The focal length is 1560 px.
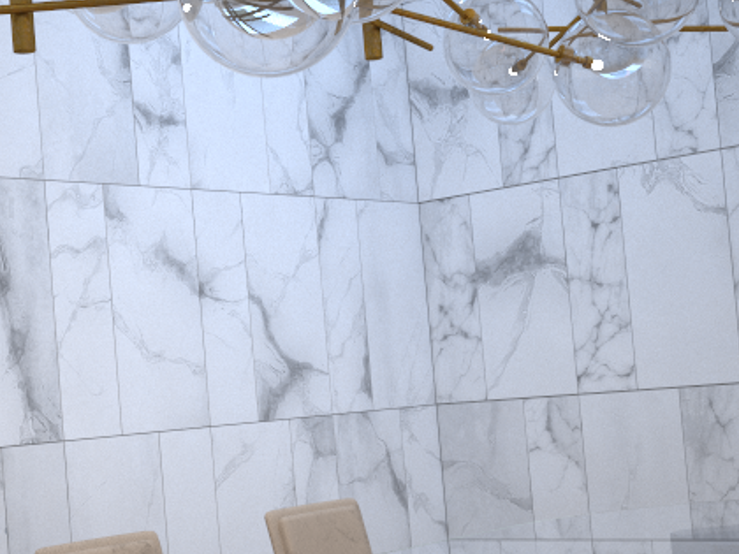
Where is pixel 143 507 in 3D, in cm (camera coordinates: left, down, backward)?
(112, 114, -764)

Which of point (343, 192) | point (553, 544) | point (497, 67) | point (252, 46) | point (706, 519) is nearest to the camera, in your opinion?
point (252, 46)

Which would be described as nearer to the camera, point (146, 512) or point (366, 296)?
point (146, 512)

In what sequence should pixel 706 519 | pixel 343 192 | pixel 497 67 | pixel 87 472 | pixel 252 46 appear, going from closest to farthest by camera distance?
pixel 252 46 < pixel 497 67 < pixel 706 519 < pixel 87 472 < pixel 343 192

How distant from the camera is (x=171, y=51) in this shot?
8162 millimetres

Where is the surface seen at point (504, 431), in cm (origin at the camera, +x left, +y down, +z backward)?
(-79, 92, -934)

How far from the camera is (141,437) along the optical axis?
25.2ft

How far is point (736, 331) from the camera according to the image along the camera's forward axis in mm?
8448

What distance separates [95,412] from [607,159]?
10.8 feet

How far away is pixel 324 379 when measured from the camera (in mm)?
8836

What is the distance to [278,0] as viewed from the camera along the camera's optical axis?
2.30 m

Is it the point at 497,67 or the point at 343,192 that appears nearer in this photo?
the point at 497,67

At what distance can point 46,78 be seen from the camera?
24.5 ft

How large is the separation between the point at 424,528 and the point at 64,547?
5.09 metres

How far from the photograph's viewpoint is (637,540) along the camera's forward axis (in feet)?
16.3

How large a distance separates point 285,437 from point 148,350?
3.64 feet

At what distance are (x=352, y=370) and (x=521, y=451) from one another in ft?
3.69

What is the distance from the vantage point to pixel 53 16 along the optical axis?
7542 millimetres

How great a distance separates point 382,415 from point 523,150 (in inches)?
69.5

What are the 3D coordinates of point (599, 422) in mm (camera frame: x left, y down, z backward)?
(-1293, 829, -8947)

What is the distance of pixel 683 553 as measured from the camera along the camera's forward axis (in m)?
4.55

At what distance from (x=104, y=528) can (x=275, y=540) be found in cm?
244

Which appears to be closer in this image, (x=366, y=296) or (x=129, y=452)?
(x=129, y=452)
